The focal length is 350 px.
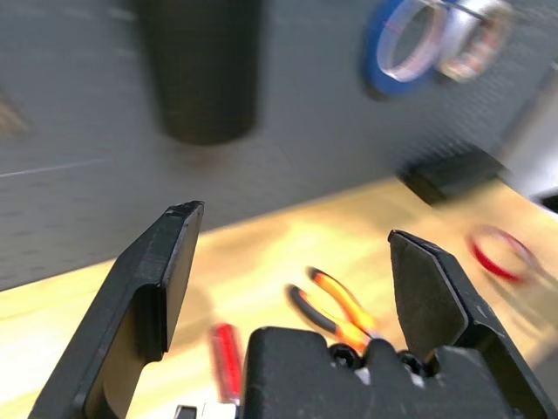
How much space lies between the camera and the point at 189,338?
320 mm

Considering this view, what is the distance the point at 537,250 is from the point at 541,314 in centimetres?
12.3

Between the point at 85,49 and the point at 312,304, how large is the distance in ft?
0.958

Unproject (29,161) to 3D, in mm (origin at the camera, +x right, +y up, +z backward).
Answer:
(-175, 36, -242)

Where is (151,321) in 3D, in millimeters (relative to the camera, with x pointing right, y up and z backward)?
(-31, -27, -84)

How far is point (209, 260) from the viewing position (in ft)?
1.273

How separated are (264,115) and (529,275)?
0.398 m

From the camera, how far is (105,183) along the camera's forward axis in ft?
0.941

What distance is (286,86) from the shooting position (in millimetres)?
324

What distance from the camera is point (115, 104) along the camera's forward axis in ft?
0.820

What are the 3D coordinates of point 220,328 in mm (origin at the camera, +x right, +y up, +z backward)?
(-54, -110, -325)

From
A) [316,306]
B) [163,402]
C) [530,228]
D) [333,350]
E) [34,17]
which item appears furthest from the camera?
[530,228]

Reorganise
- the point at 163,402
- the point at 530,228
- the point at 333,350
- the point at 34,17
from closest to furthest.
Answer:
the point at 333,350 → the point at 34,17 → the point at 163,402 → the point at 530,228

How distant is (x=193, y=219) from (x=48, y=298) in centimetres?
30.3

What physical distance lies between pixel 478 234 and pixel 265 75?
15.04 inches

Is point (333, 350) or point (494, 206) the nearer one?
point (333, 350)

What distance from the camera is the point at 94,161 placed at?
27.0 centimetres

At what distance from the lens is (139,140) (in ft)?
0.915

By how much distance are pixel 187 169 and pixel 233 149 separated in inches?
1.93

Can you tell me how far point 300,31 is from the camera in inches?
11.52

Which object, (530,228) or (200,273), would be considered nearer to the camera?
(200,273)

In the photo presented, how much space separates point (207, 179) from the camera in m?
0.347

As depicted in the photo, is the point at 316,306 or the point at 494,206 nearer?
the point at 316,306
